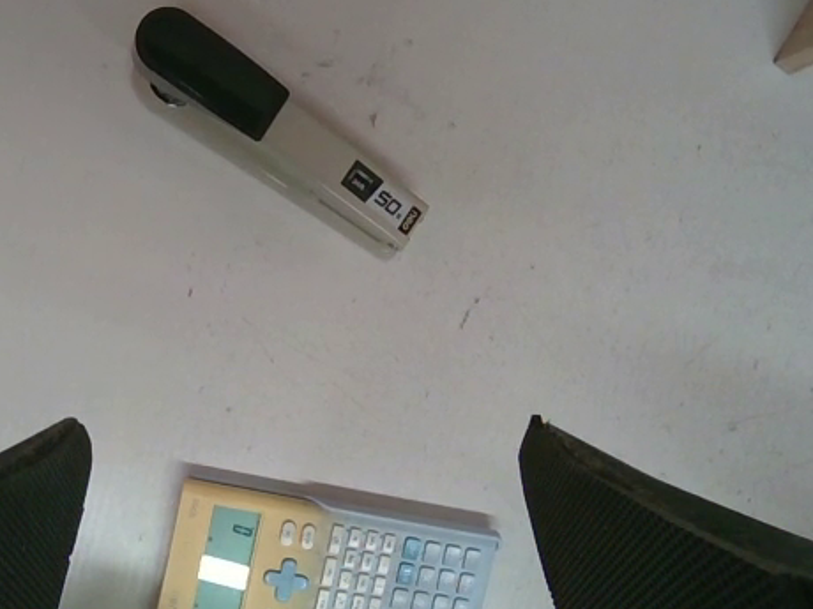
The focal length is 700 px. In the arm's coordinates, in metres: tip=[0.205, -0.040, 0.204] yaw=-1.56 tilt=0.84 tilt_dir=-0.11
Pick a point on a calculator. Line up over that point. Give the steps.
Calculator: at (288, 574)
Where the gripper would land: (252, 371)
Gap right in the image ≈ 0.017 m
Gap up in the image ≈ -0.097 m
Image right, in the arm's axes = (cos(yaw), sin(yaw)) = (cos(-1.56), sin(-1.56)) = (0.011, -1.000)
Image up, in the arm's axes = (-sin(yaw), cos(yaw)) = (1.000, 0.011)
Move = gap right · image right + gap up · image up = 0.017 · (0.011, -1.000) + (-0.097) · (1.000, 0.011) = (-0.097, -0.018) m
Goal = tip + move = (0.205, -0.040) + (-0.097, -0.018) = (0.108, -0.058) m
Length of the move = √((-0.097)² + (-0.018)²) = 0.099 m
Lined up before the move (within 0.02 m)? 0.099 ≥ 0.02, so no
